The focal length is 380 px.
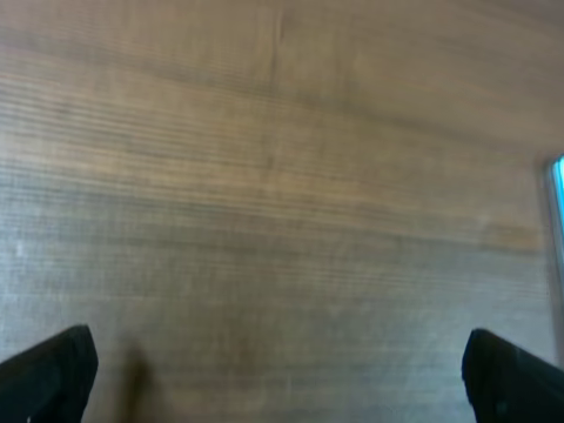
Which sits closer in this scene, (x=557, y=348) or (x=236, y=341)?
(x=236, y=341)

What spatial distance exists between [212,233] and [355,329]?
0.07 meters

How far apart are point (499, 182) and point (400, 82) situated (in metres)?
0.07

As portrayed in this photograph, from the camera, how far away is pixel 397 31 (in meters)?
0.20

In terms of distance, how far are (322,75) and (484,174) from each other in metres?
0.09

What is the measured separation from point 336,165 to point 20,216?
0.386 feet

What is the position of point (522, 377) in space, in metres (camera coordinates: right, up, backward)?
(0.047, -0.033, -0.073)

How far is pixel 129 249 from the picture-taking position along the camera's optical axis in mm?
130

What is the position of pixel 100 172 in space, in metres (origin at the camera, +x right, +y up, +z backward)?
(-0.064, 0.014, -0.135)

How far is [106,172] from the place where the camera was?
136 millimetres

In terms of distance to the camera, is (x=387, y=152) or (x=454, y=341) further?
(x=387, y=152)

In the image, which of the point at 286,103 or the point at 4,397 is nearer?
the point at 4,397

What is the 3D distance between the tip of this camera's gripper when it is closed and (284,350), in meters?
0.04

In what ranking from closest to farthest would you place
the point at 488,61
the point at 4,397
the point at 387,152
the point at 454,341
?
the point at 4,397 < the point at 454,341 < the point at 387,152 < the point at 488,61

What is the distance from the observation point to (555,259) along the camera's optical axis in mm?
184

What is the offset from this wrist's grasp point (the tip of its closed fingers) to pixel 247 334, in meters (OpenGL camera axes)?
(-0.012, -0.009, -0.037)

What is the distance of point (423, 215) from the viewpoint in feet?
0.55

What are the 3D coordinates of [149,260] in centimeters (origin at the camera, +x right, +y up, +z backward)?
(-4.5, -1.7, -13.0)

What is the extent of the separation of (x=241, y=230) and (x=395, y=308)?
68 mm

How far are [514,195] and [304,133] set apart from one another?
0.368 ft

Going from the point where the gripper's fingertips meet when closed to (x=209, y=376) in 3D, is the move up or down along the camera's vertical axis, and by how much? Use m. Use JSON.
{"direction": "down", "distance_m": 0.020}

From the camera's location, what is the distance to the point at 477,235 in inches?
6.86

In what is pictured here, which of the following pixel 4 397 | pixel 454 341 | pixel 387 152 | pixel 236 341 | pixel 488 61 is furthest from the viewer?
pixel 488 61

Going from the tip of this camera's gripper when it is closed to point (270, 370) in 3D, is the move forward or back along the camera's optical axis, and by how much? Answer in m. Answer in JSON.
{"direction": "forward", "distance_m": 0.035}

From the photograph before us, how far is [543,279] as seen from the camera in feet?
0.58

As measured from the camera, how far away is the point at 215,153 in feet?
0.49

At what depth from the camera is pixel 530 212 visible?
0.19m
